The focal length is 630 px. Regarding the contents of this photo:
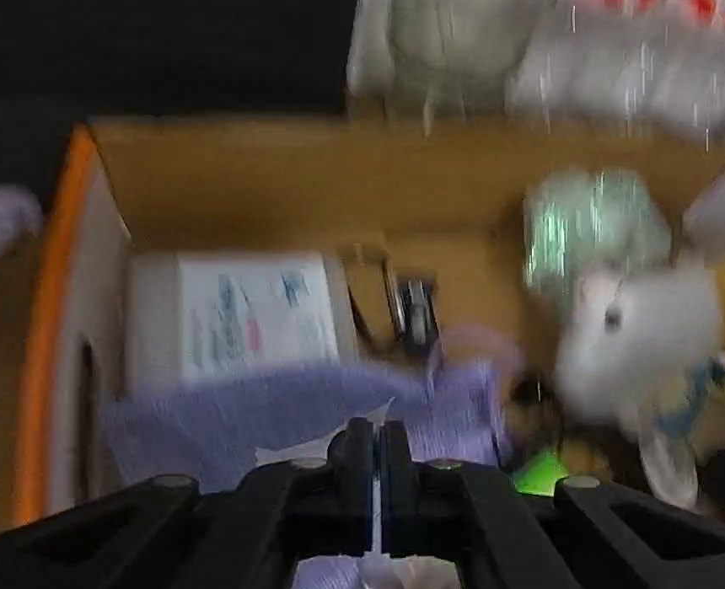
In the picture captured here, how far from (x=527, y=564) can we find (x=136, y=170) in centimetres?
22.9

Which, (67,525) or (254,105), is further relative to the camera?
(254,105)

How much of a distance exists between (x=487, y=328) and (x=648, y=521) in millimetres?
206

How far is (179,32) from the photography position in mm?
223

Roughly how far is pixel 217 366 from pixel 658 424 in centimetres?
16.5

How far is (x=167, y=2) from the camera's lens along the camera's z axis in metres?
0.212

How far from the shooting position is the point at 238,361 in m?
0.210

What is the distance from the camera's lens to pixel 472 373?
211mm

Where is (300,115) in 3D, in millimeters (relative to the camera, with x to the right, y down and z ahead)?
(-26, -75, 259)

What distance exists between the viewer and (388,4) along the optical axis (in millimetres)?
312

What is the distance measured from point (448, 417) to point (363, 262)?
103 mm

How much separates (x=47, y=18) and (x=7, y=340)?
14.0 centimetres

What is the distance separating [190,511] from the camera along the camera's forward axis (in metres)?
0.090

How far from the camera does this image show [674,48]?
310 mm

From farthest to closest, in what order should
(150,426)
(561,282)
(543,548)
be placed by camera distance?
(561,282)
(150,426)
(543,548)

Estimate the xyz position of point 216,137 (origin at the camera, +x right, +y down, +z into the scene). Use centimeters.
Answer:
(-5.9, -6.2, 24.3)

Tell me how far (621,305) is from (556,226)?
0.049 meters

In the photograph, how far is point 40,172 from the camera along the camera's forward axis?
27.2cm

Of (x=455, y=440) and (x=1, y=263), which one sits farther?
(x=1, y=263)

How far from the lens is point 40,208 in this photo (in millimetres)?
272

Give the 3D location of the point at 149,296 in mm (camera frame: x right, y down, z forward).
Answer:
(-78, 1, 222)

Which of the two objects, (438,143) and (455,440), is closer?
(455,440)

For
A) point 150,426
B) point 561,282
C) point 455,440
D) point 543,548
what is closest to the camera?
point 543,548
